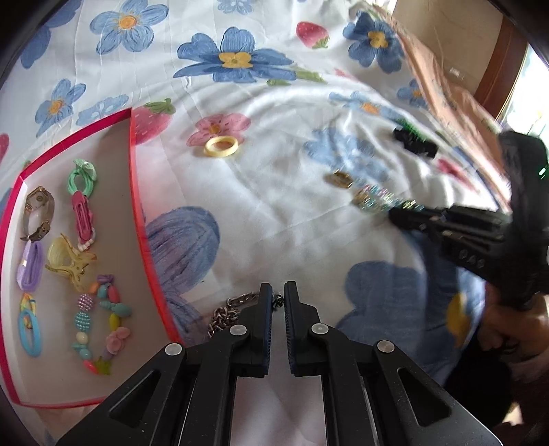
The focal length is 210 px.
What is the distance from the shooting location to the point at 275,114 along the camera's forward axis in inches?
10.11

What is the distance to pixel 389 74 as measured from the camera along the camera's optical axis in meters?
0.483

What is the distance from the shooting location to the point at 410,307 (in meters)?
0.123

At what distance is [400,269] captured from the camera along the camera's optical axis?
145 millimetres

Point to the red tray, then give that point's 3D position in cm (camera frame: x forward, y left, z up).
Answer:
(136, 206), at (12.1, 9.7, 2.0)

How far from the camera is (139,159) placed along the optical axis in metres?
0.187

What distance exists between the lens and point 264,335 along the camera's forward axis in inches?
3.05

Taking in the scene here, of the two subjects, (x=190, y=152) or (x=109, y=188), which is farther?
(x=190, y=152)

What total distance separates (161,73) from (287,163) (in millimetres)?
375

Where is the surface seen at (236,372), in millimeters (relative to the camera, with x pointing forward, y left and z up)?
(65, 15, -51)

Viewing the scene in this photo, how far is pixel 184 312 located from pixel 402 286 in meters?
0.153

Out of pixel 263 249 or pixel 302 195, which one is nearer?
pixel 263 249

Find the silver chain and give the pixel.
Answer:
[226,312]

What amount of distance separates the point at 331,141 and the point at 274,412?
0.908 ft

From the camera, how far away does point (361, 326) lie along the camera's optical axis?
0.122 metres

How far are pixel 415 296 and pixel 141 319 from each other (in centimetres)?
18.6

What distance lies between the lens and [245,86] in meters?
0.297

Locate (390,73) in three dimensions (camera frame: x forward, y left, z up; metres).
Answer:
(0.480, -0.380, 0.543)

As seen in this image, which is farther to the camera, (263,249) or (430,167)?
(430,167)
